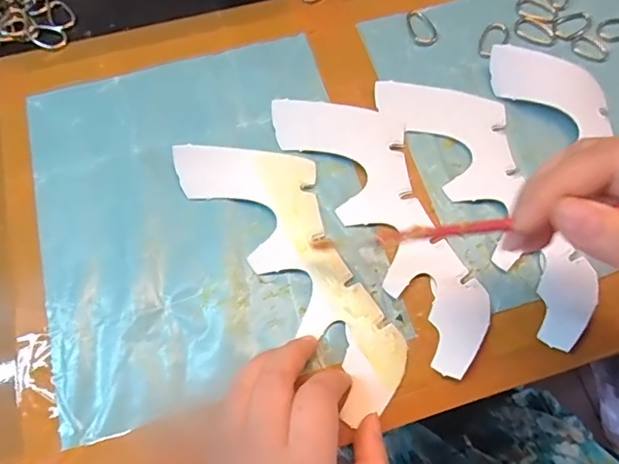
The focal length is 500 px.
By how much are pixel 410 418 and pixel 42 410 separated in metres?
0.213

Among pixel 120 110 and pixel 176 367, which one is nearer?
pixel 176 367

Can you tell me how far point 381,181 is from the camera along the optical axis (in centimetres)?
33.9

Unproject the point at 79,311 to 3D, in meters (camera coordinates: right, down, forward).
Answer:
(-0.142, 0.049, 0.319)

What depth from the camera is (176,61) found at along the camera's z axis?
0.389 meters

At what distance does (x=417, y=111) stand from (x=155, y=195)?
0.192 metres

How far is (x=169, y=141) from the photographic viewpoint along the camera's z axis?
361 millimetres

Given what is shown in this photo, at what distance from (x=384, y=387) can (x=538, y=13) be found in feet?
1.046

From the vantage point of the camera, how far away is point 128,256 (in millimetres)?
331

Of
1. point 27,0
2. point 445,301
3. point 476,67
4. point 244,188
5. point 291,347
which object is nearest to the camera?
point 291,347

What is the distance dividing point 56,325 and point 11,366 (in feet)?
0.106

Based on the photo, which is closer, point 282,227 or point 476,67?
point 282,227

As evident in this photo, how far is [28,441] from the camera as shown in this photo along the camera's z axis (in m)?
0.295

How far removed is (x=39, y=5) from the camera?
1.352 ft

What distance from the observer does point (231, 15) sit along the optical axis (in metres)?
0.407

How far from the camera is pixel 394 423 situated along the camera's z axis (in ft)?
0.942

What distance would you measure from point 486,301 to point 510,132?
13.1cm

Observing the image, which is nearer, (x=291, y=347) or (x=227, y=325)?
(x=291, y=347)

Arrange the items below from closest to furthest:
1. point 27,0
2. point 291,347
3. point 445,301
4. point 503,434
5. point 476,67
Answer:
point 291,347, point 445,301, point 476,67, point 27,0, point 503,434

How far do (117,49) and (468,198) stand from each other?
289 mm

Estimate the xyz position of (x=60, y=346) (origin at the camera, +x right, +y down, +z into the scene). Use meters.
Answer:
(-0.149, 0.069, 0.312)

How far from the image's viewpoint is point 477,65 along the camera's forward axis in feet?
1.221

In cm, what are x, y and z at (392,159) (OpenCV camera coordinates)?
(5.8, -5.1, 34.5)
